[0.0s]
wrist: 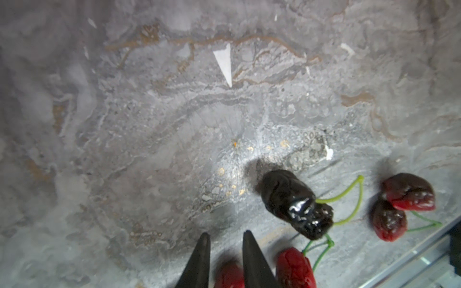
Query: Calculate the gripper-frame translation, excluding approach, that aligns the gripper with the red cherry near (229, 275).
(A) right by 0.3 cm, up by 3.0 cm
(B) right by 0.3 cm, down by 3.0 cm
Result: (B)
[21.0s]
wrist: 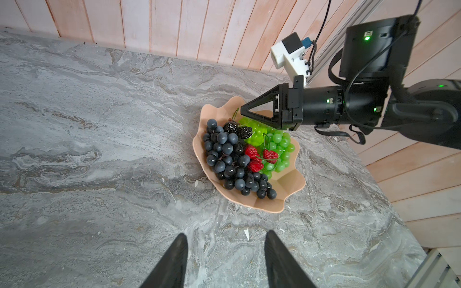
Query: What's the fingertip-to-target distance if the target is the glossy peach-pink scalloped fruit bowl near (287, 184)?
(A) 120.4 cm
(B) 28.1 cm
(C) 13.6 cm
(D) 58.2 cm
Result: (B)
